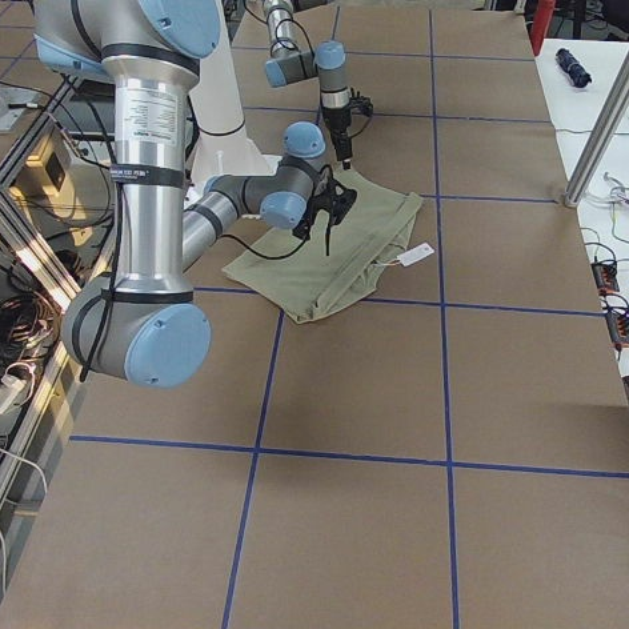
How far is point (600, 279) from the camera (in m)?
1.372
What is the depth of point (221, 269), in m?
1.286
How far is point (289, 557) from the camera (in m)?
0.906
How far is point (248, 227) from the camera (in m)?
1.390
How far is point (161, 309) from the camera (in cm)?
62.0
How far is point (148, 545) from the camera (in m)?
0.915
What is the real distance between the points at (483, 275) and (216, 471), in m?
0.803
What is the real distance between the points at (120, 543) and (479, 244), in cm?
108.5
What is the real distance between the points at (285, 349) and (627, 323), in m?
0.875
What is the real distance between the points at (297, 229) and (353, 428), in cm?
45.7
